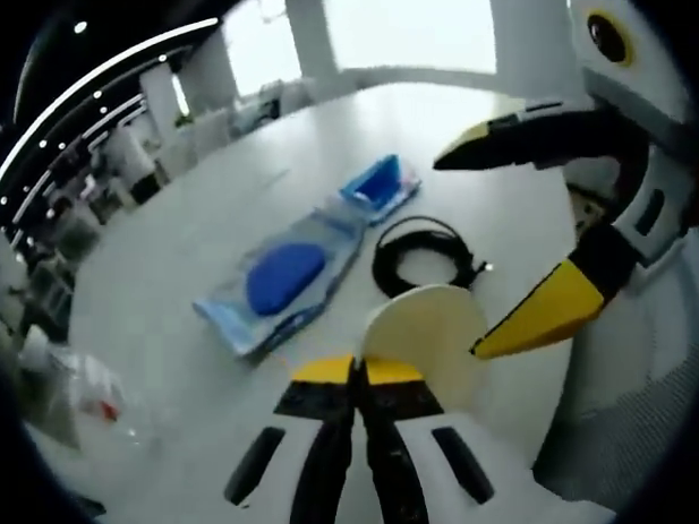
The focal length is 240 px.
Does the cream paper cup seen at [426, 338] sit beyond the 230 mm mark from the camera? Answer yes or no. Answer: No
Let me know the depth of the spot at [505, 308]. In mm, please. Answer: 200 mm
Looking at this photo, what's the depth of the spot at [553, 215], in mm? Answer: 270 mm
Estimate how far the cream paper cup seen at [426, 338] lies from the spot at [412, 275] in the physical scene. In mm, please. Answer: 152 mm
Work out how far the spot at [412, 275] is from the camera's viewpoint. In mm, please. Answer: 250 mm
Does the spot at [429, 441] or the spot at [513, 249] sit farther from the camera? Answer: The spot at [513, 249]
